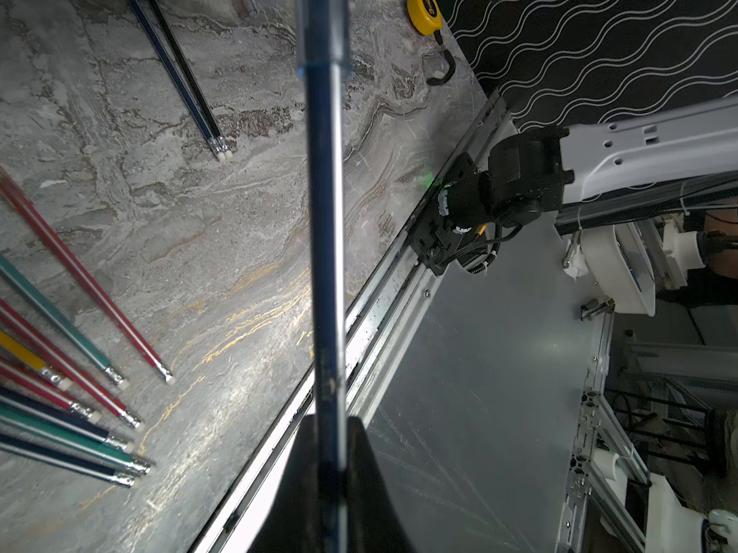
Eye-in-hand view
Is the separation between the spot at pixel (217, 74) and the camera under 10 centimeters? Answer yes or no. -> No
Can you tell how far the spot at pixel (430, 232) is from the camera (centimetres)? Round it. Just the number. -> 41
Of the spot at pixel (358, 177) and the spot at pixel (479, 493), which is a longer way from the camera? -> spot at pixel (479, 493)
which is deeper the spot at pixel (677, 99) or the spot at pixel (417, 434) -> spot at pixel (677, 99)
